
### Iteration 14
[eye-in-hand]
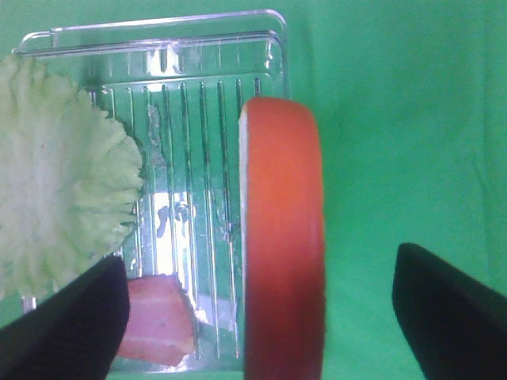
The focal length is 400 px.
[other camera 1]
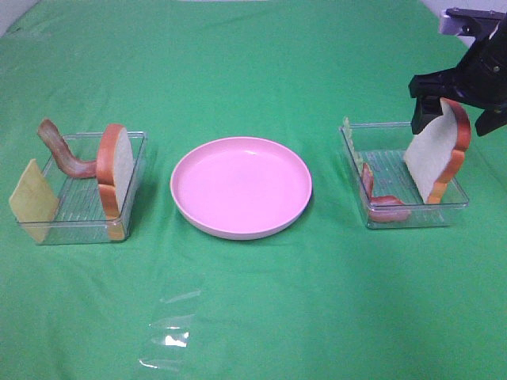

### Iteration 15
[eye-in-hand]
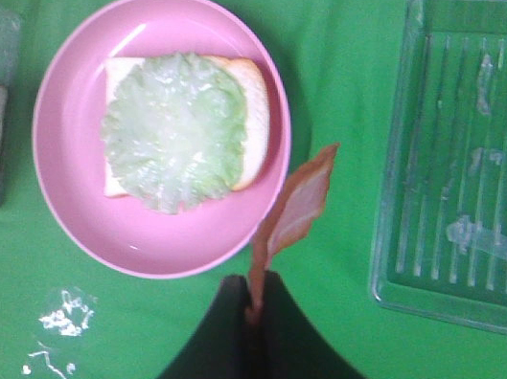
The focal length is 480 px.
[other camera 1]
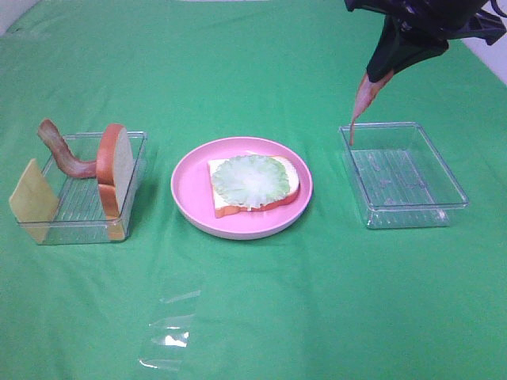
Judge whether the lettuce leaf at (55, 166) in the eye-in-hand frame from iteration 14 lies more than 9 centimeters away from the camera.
Yes
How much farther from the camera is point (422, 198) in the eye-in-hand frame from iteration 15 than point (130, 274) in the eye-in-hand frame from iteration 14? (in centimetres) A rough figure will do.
9 centimeters
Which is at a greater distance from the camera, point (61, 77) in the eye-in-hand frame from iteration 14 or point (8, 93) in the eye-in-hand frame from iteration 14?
Point (61, 77) in the eye-in-hand frame from iteration 14
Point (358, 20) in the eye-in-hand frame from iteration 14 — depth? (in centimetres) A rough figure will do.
22 centimeters
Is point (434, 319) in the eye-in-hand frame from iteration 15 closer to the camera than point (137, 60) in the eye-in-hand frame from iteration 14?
No
